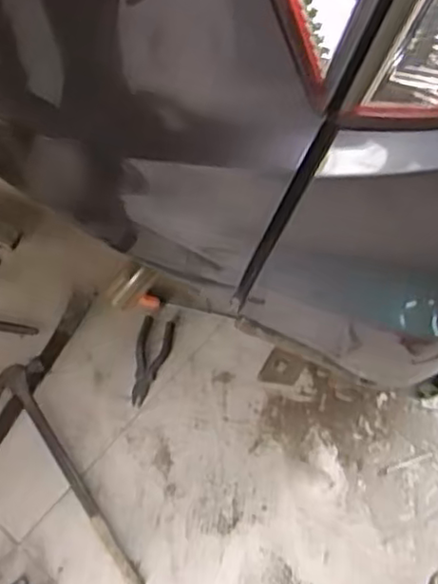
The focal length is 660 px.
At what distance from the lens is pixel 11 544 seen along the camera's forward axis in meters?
1.10

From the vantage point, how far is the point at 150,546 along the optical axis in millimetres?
1122

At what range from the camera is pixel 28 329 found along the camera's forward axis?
1.25 m

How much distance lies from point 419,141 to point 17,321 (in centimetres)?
97.6

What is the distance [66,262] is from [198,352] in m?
0.32

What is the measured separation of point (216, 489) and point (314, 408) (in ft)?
0.77

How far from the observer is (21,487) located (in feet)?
3.72

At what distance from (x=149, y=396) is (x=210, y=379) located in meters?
0.12

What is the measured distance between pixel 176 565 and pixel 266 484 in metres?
0.20

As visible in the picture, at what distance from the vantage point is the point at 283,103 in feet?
1.40

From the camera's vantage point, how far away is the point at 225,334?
4.220 feet

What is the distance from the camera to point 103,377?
48.04 inches

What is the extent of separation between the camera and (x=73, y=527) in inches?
44.13

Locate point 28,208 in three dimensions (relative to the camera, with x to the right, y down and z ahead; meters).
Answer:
(-0.399, -0.175, 1.322)

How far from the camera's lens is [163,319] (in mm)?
1270

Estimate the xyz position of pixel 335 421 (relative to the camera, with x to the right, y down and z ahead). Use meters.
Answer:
(0.207, 0.232, 1.245)

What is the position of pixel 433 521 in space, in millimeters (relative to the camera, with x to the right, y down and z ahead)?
(359, 387, 1188)
